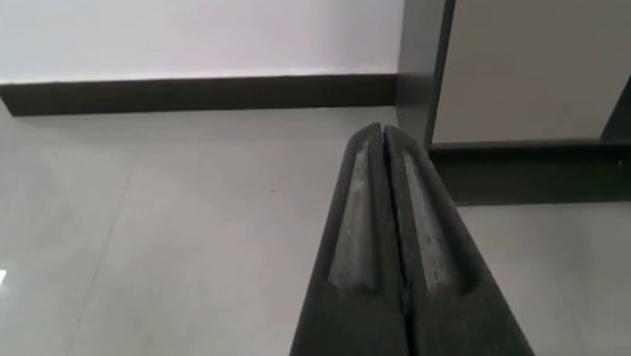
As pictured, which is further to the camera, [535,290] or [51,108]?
[51,108]

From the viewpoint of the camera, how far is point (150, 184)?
778mm

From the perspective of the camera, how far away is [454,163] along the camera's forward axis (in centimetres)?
74.0

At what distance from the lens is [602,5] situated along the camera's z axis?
1.615 ft

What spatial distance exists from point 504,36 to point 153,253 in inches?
20.38

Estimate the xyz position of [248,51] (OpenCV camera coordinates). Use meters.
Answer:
(-0.108, -0.206, 0.819)

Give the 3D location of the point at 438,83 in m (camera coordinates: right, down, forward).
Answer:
(0.139, -0.106, 0.556)

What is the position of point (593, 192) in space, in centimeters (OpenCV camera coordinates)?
(41.8, 2.2, 73.1)

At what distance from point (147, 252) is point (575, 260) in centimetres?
58.4

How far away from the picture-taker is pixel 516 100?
58.1cm

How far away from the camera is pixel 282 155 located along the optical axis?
2.673ft

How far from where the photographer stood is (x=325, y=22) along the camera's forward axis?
2.576 feet

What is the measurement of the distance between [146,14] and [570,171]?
68.6cm

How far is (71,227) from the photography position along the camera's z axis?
72.7cm

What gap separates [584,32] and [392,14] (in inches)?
12.82

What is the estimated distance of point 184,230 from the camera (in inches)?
28.25

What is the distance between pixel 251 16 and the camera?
0.772 metres

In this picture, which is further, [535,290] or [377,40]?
[377,40]

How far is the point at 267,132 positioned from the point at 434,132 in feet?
1.087

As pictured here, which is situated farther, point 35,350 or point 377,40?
point 377,40

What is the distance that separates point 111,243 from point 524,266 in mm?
565
